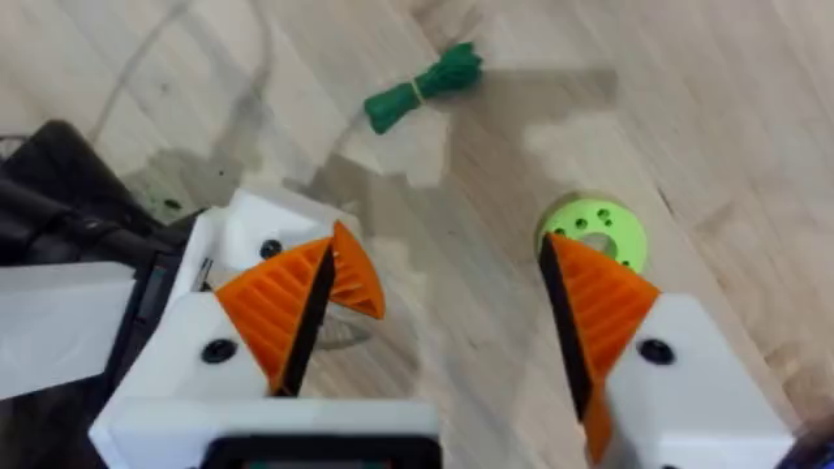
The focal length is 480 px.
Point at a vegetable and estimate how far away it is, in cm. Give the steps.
Pixel: (424, 89)
Edges: (367, 115), (481, 58)
Size in the image = √((481 − 367)² + (115 − 58)²) = 127 px
Real size ≈ 9.7 cm
Distance from the camera = focal length × real size / size in the image = 480 × 9.7 / 127 = 36.7 cm
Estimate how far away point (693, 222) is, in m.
0.407
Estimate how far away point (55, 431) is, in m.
0.248
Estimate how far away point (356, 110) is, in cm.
39.6
